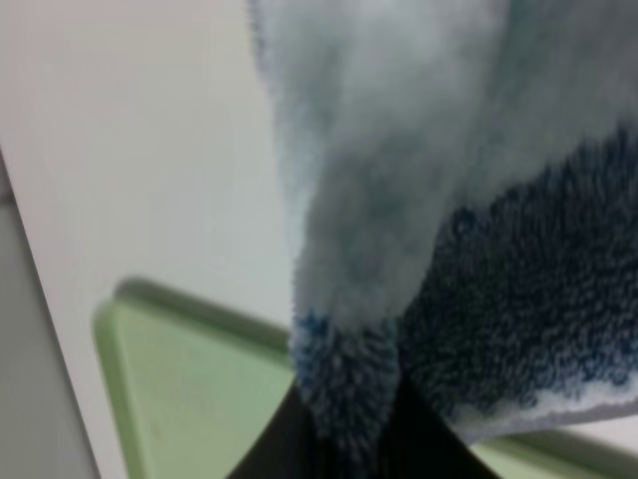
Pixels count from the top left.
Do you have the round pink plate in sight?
No
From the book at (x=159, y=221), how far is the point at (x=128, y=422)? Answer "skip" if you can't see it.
skip
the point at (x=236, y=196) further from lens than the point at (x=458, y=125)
Yes
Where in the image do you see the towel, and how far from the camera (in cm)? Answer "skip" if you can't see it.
(x=449, y=230), 15.2 centimetres
